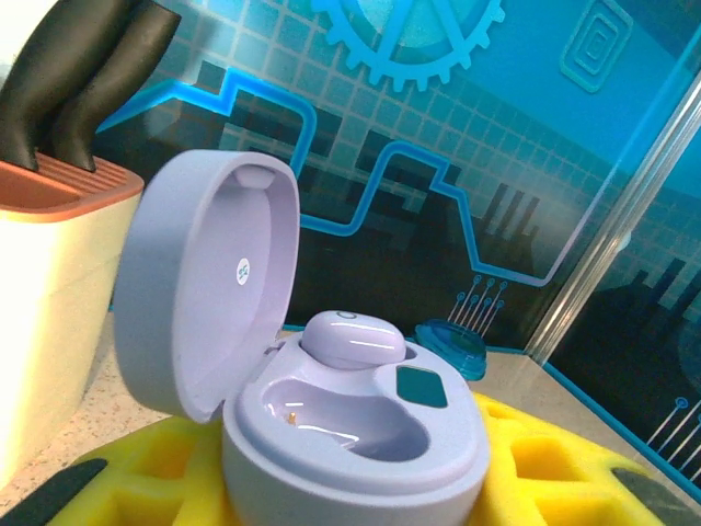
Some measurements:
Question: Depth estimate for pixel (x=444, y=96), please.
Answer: 58.0 centimetres.

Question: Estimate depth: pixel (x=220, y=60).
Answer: 45.1 centimetres.

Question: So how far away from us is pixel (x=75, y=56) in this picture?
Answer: 24.5 centimetres.

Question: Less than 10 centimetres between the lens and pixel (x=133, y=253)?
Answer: Yes.

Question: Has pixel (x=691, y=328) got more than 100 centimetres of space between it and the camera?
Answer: No.

